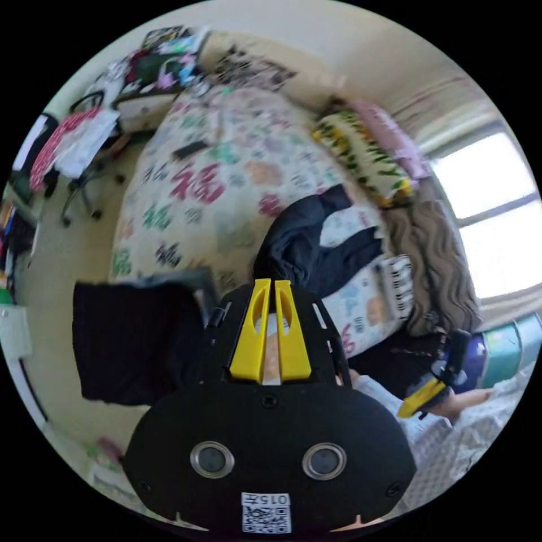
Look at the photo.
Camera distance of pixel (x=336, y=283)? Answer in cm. It's 67.6 centimetres away.
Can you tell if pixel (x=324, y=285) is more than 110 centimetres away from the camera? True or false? false
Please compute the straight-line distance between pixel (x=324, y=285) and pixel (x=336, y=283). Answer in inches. approx 2.9 inches
